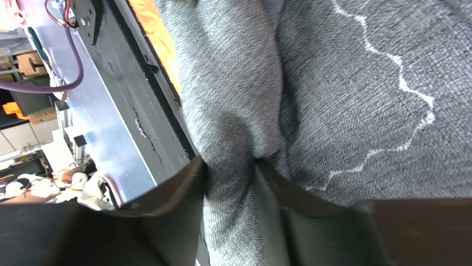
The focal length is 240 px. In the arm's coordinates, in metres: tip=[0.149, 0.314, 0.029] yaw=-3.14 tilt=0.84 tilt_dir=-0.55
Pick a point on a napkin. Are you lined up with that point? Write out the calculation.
Napkin: at (232, 171)
Spot straight below the gripper: (252, 147)
Offset right in the image ≈ 0.018 m (measured parallel to the ground, though from here the point appears left of the landing spot)
Offset up in the image ≈ 0.010 m (measured parallel to the ground, though from here the point appears below the landing spot)
Image right, in the arm's axes = (cos(yaw), sin(yaw)) = (cos(-3.14), sin(-3.14)) = (-1.000, -0.002)
Image up, in the arm's axes = (-sin(yaw), cos(yaw)) = (0.002, -1.000)
Move = offset right × image right + offset up × image up = 0.018 × (-1.000, -0.002) + 0.010 × (0.002, -1.000) = (-0.018, -0.010) m
New position = tip + move = (0.149, 0.314) + (-0.018, -0.010) = (0.131, 0.304) m
Length of the move = √((-0.018)² + (-0.010)²) = 0.021 m
Lined up (within 0.02 m)? 0.021 ≥ 0.02, so no
